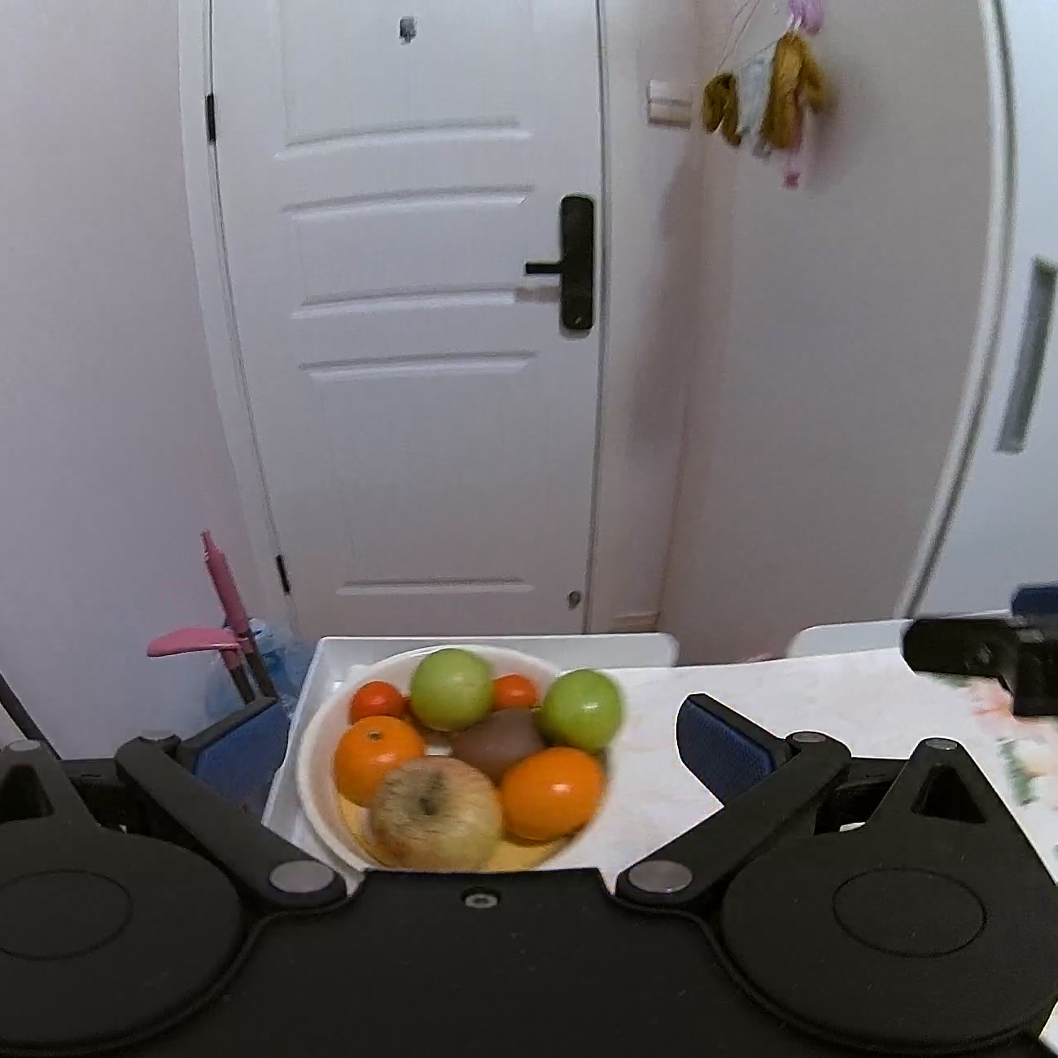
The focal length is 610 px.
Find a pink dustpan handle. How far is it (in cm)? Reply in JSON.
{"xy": [185, 640], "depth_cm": 59.5}
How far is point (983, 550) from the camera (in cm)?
46.4
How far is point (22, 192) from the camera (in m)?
0.563
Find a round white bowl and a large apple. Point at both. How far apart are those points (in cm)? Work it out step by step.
Round white bowl: pixel (316, 784), depth: about 35.2 cm
Large apple: pixel (582, 703), depth: about 34.6 cm
Gap in the image plane: about 16.9 cm
Depth gap = 35.2 - 34.6 = 0.6 cm
Distance = sqrt(gap in the image plane^2 + depth gap^2) = sqrt(16.9^2 + 0.6^2) = 16.9 cm
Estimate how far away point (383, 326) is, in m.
1.169
